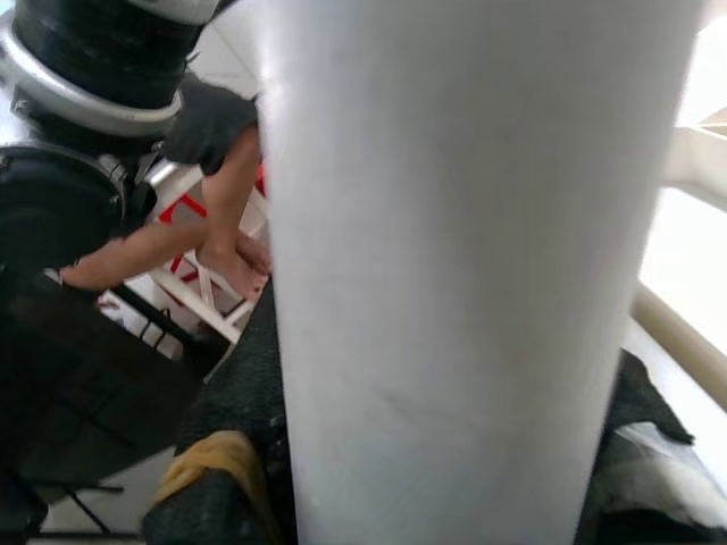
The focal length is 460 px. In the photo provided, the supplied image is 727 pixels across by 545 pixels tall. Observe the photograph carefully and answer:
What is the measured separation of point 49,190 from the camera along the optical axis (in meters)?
0.197

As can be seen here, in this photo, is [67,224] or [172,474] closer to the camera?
[172,474]

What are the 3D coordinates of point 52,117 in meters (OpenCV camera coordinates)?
(-0.129, -0.064, 0.195)

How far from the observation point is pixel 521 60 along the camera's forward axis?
4.0 centimetres

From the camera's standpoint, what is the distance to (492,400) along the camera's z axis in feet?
0.177

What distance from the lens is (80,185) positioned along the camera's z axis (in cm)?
20.2

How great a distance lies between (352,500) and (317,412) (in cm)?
1.1

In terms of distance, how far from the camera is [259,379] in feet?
0.216

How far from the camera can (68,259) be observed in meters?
0.221

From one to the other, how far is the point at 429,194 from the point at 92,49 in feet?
0.627

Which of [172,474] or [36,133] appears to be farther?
[36,133]

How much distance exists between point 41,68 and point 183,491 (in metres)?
0.193

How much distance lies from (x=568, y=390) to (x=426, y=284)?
23mm

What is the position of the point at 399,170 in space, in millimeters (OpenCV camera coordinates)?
(4, -10, 45)

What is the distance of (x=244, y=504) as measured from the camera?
0.060 metres

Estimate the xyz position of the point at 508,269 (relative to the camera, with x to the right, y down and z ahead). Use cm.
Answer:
(1.5, 0.0, 4.8)

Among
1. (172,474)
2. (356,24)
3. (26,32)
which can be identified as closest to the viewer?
(356,24)

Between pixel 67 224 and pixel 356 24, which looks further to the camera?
pixel 67 224

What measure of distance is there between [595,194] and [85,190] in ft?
0.708

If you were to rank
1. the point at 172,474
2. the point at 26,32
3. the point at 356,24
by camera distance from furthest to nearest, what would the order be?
the point at 26,32, the point at 172,474, the point at 356,24

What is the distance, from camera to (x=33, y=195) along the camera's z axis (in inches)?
7.74

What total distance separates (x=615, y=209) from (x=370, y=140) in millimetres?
26

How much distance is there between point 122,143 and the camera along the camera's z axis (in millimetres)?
213
